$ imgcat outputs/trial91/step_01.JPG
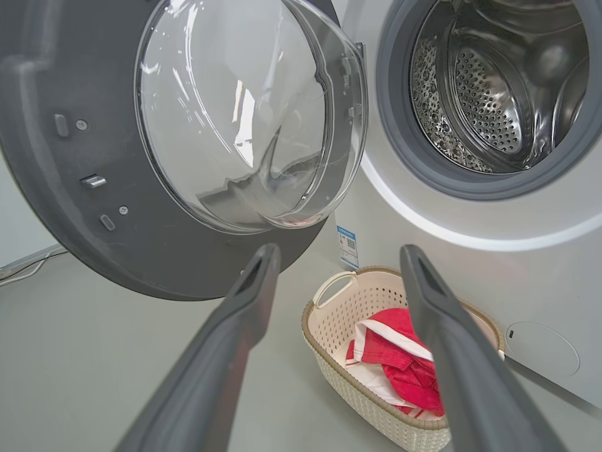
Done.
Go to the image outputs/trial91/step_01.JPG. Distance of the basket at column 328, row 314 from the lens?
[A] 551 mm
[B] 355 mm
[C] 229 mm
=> A
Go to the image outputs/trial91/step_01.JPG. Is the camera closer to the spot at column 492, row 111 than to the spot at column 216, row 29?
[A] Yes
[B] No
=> B
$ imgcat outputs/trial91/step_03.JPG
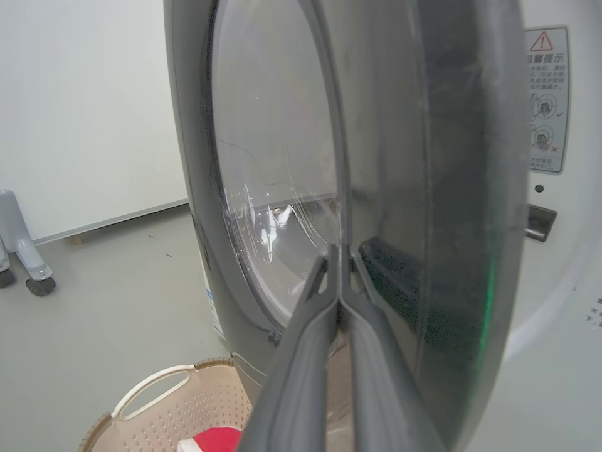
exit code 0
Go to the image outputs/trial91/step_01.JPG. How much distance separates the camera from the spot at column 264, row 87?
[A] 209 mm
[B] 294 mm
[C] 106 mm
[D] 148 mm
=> B
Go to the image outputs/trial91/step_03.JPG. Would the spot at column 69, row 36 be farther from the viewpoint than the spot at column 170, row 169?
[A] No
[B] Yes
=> A
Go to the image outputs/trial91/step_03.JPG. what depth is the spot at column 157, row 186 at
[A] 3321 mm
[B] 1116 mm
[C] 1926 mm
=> B
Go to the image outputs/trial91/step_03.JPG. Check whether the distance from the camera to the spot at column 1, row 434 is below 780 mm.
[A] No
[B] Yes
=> B
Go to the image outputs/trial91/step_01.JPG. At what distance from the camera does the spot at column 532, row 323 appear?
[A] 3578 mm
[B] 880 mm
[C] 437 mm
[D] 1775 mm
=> C
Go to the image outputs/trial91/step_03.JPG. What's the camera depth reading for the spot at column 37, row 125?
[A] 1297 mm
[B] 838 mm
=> B
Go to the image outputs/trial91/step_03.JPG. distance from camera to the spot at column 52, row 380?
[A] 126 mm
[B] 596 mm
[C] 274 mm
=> B
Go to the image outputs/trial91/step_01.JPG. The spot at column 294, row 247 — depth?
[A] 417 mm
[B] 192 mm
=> A
